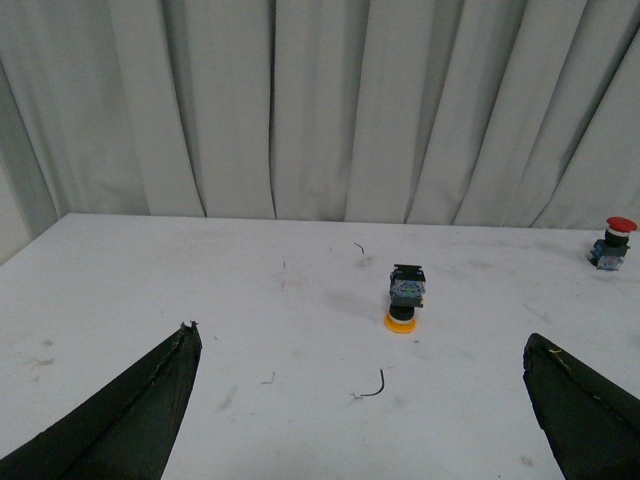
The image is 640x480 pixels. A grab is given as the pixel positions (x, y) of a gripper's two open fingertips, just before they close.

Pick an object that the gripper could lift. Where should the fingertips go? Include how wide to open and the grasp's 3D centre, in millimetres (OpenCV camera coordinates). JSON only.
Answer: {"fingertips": [[375, 305], [433, 285]], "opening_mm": 85, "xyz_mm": [97, 57, 456]}

